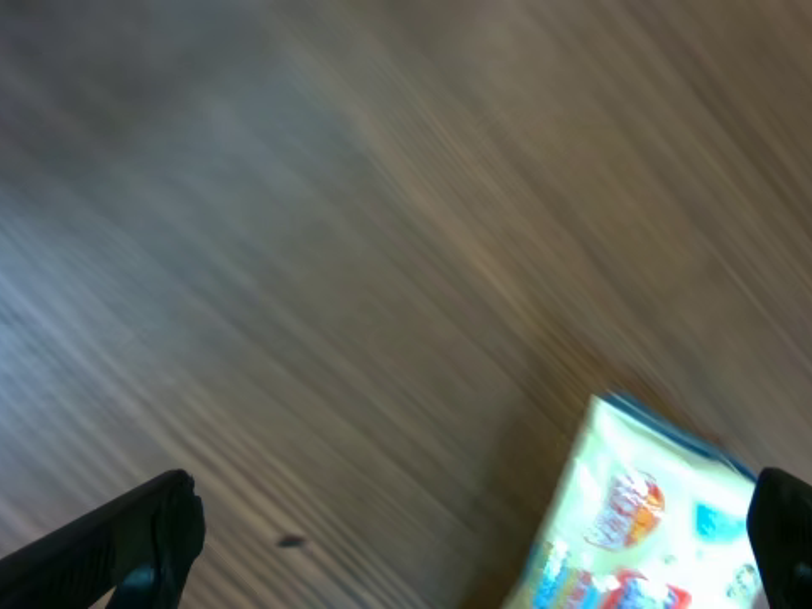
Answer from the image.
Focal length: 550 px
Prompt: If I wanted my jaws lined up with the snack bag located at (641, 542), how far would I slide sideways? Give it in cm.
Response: Probably 7.5 centimeters right.

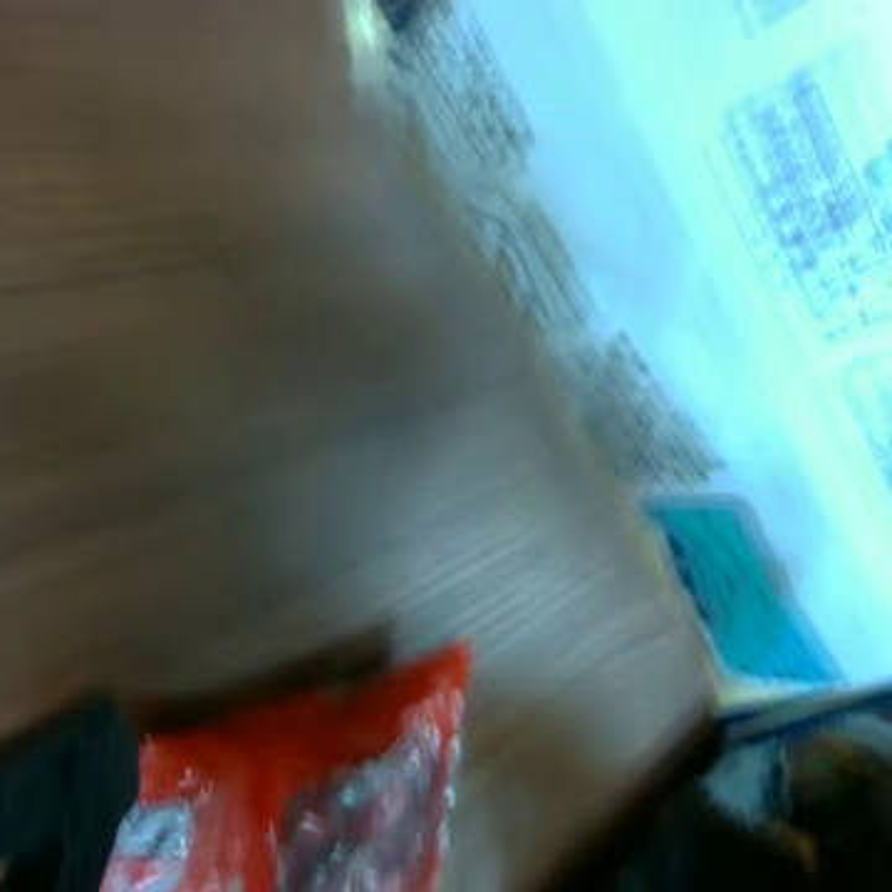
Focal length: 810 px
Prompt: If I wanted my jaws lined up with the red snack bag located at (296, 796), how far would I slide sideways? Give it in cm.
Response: Probably 7.5 centimeters left.

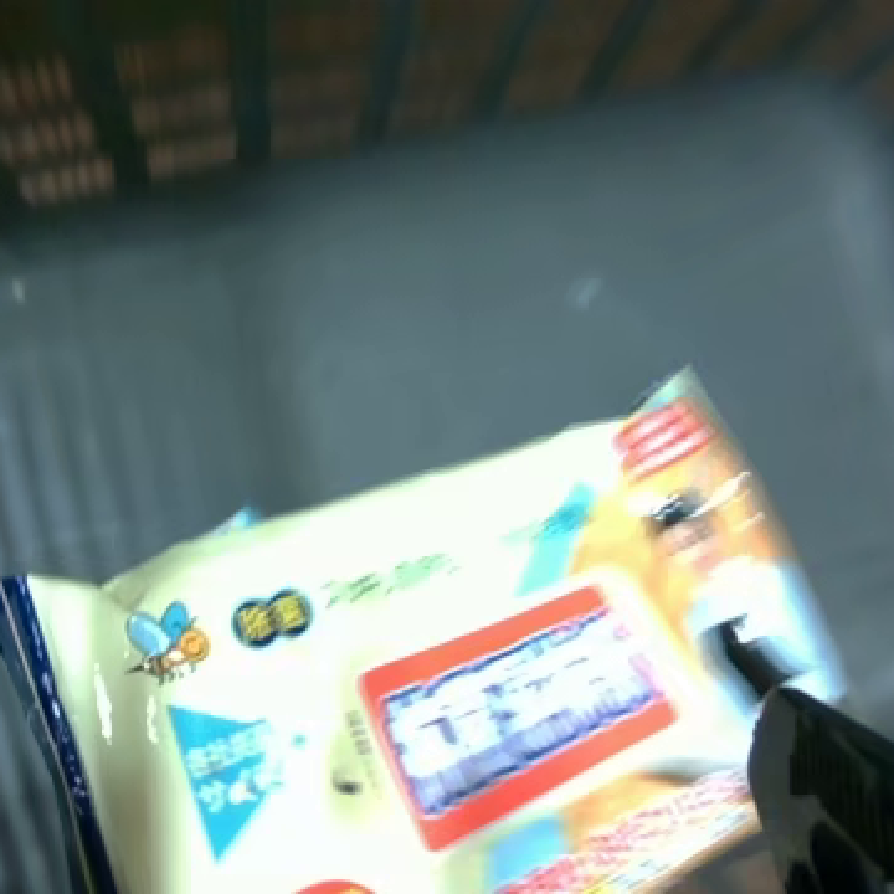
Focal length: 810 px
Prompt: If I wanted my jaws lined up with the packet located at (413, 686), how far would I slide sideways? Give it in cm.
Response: Probably 1.6 centimeters right.

